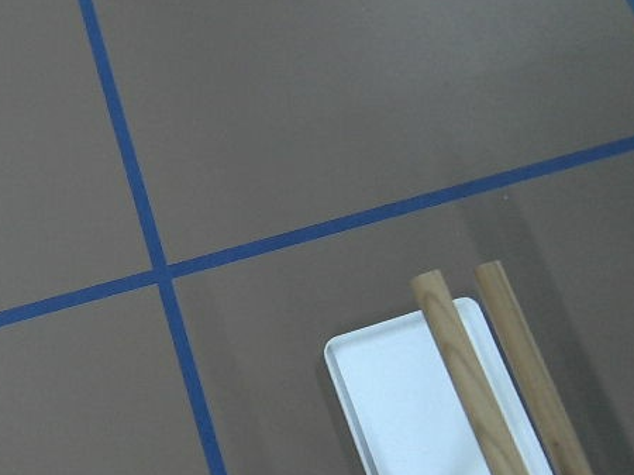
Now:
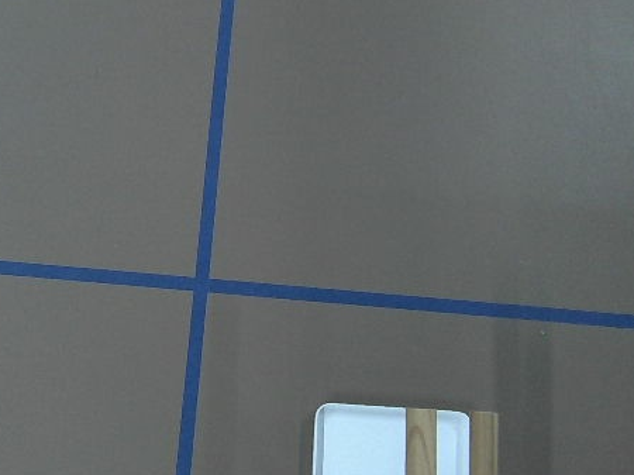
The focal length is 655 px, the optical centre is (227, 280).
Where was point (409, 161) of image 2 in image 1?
[316, 86]
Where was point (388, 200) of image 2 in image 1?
[311, 129]
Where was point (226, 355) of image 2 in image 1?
[213, 333]
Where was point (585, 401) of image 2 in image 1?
[571, 244]
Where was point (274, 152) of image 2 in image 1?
[185, 124]
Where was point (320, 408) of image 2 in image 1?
[326, 346]
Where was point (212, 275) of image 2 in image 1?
[168, 261]
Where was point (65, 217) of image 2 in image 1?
[1, 259]
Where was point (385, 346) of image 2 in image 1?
[364, 264]
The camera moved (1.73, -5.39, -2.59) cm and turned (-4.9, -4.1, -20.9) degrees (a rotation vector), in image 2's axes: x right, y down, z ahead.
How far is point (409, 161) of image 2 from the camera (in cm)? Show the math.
Same point in image 1: (316, 86)
Lens distortion: small
Without the rotation = (316, 86) rotated by (4.9, 4.1, 20.9) degrees = (443, 77)
Shift in y = 77 - 161 = -84 px
Pixels from centre = 77 - 280 = -203 px
Depth = (focal length × move down - pixels from centre × move ahead) / shift = (655 × (-5.39) - (-203) × (-2.59)) / (-84) = (-3530.45 - 525.77) / (-84) = -4056.22 / (-84) = 48.3 cm
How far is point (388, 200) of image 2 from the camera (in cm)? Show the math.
Same point in image 1: (311, 129)
Lens distortion: small
Without the rotation = (311, 129) rotated by (4.9, 4.1, 20.9) degrees = (421, 118)
Shift in y = 118 - 200 = -82 px
Pixels from centre = 118 - 280 = -162 px
Depth = (focal length × move down - pixels from centre × move ahead) / shift = (655 × (-5.39) - (-162) × (-2.59)) / (-82) = (-3530.45 - 419.58) / (-82) = -3950.03 / (-82) = 48.2 cm
